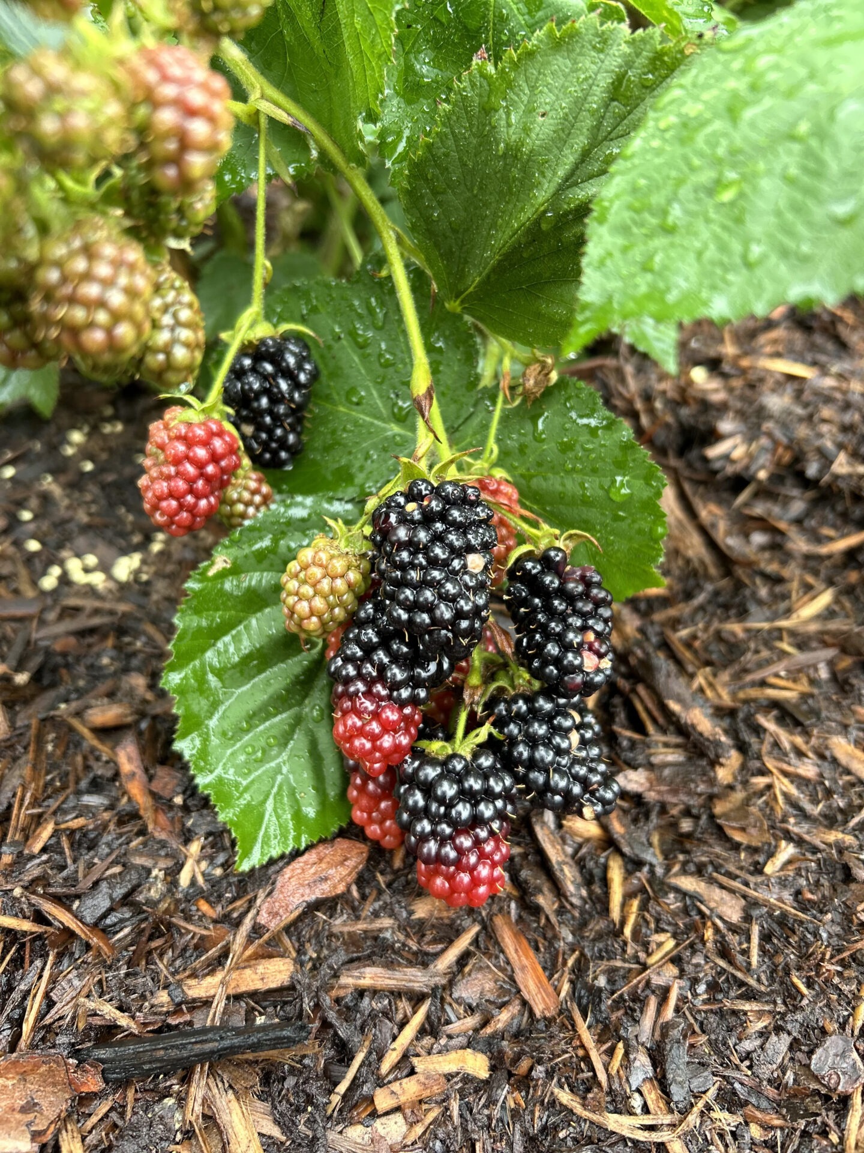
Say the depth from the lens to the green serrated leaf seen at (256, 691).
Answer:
239 mm
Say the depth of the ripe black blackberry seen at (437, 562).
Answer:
192 mm
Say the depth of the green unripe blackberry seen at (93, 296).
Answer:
155 mm
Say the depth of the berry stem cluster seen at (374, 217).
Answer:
234 mm
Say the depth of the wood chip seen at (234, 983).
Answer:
218 mm
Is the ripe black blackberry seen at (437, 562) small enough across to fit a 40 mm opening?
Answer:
yes
